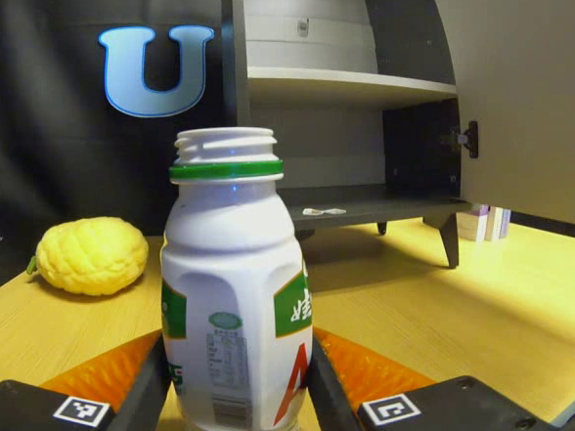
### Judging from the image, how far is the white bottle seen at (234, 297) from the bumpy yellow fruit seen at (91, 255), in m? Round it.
Around 0.37 m.

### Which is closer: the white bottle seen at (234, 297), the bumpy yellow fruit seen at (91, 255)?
That would be the white bottle.

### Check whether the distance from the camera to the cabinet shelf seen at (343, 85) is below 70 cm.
yes

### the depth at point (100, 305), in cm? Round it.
Depth: 36 cm.

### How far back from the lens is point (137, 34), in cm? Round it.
That's 61 cm.

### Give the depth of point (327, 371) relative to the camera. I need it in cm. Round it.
Approximately 10 cm.

